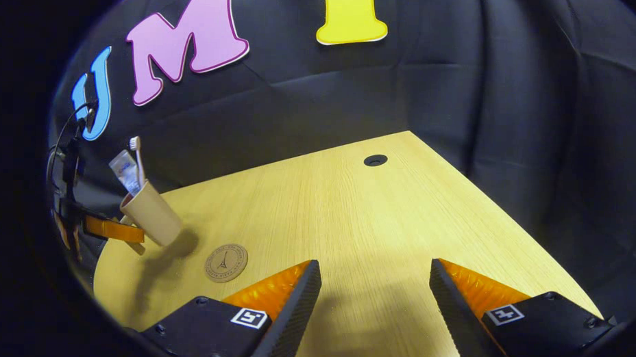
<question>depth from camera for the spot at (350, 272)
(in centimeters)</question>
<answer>24.2 cm.</answer>
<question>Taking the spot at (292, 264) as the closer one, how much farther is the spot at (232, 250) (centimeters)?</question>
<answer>5.4 cm.</answer>
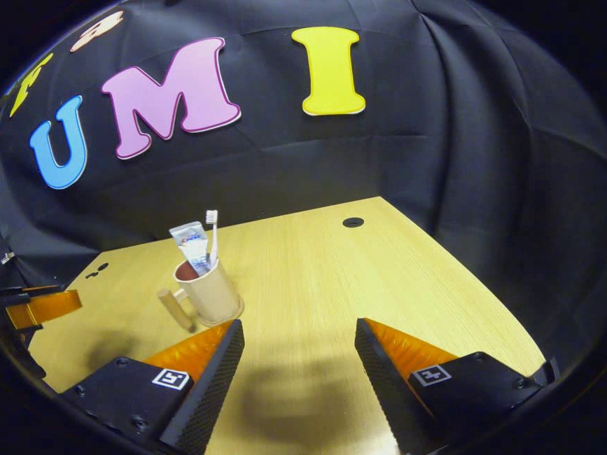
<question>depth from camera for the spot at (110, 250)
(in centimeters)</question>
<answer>62.6 cm.</answer>
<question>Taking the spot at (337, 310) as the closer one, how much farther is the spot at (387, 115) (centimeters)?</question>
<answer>20.2 cm.</answer>
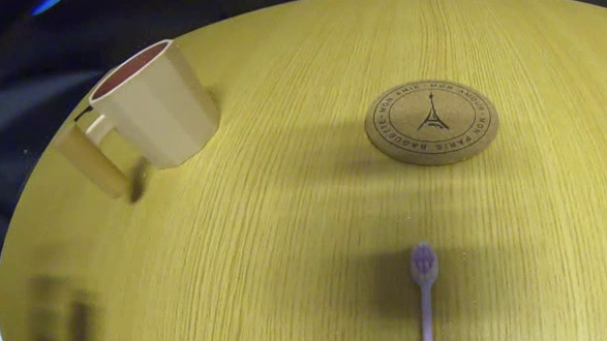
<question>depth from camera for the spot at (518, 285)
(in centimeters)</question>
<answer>13.0 cm.</answer>
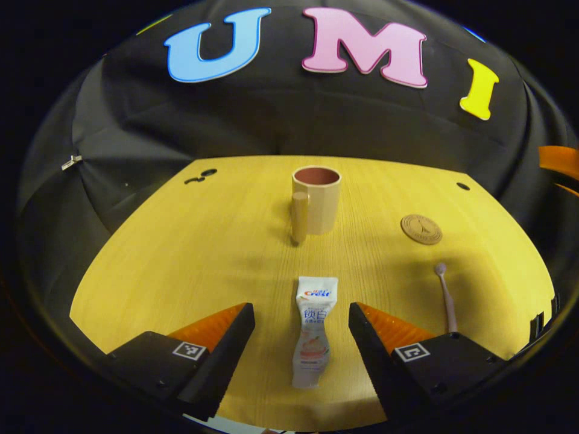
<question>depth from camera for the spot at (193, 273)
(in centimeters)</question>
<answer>25.0 cm.</answer>
